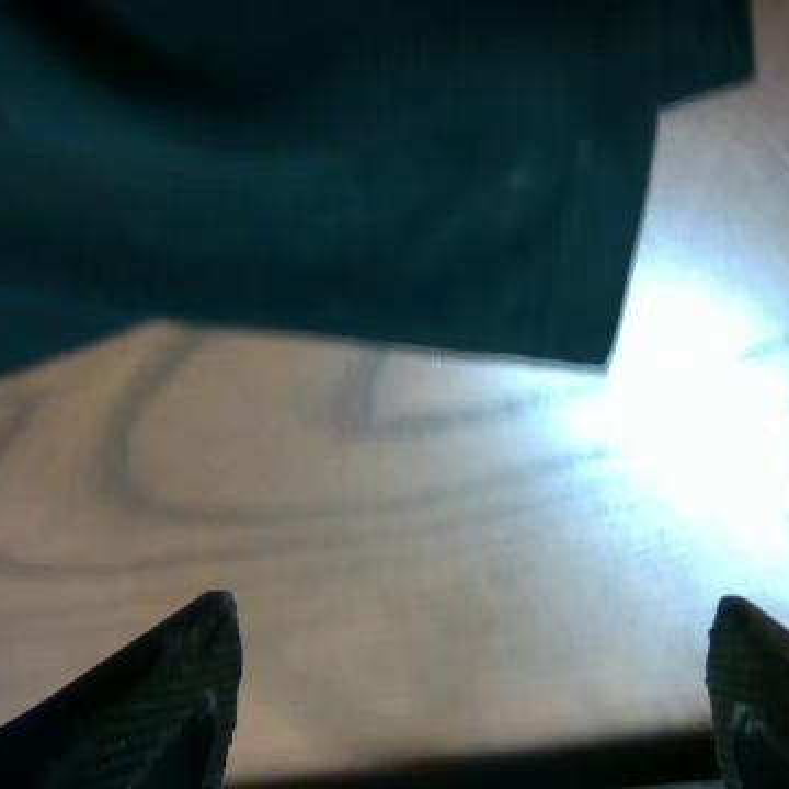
Is the black fabric at pixel (347, 167) left or right of the robot hand? -> left
What's the remaining forward stroke to the black fabric at pixel (347, 167)? In centimeters, please. Leave out the unit. -> 10.0
For alignment with the black fabric at pixel (347, 167), how much vertical motion in the tool frame does the gripper need? In centimeters, please. -> up 5.0
